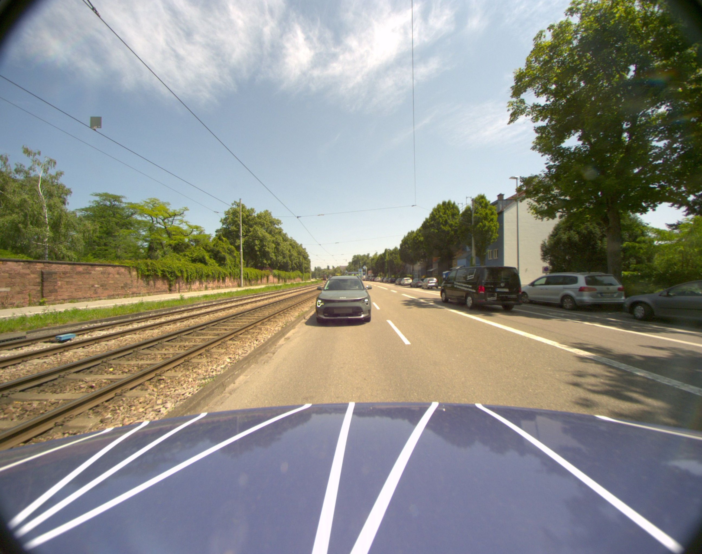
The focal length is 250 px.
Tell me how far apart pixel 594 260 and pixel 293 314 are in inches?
783

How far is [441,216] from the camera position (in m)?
37.9

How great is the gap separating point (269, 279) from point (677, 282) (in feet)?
151

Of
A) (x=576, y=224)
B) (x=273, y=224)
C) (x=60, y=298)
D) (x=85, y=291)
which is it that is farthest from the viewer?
(x=273, y=224)

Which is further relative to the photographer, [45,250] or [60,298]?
[45,250]

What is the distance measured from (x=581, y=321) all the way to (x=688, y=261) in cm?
1098

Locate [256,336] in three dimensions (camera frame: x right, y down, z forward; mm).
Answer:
(-2722, 1602, 6959)

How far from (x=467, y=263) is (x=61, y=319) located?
35741mm

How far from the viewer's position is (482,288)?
975 centimetres

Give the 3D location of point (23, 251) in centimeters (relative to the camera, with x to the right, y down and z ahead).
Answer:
(-3147, -270, 2360)

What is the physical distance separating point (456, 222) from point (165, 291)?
1433 inches

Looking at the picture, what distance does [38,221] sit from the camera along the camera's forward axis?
77.2ft

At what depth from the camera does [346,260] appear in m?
60.6

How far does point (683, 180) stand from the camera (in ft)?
35.8

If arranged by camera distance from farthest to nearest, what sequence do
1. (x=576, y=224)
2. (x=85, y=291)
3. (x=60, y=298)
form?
(x=576, y=224), (x=85, y=291), (x=60, y=298)

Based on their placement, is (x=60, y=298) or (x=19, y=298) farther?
(x=60, y=298)

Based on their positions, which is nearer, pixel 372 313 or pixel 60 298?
pixel 372 313

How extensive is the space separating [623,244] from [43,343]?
83.9 ft

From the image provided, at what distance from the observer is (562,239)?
1779 centimetres

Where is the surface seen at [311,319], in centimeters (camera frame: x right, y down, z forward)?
(-164, 157, 978)

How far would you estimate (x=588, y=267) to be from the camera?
16926mm

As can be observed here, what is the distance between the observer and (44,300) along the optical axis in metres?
11.4

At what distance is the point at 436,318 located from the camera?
30.2 feet
